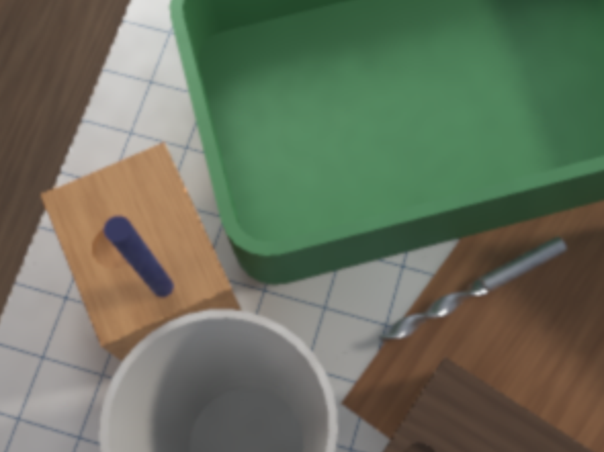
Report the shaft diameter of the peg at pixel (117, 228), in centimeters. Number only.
1
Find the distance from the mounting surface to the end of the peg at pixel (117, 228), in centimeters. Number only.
7
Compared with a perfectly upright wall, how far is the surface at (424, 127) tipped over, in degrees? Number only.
90
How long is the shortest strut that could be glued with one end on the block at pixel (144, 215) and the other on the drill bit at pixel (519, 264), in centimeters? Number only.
6
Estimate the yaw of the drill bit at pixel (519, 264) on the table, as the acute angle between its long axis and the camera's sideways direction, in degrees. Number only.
28
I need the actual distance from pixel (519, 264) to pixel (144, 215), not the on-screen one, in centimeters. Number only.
18
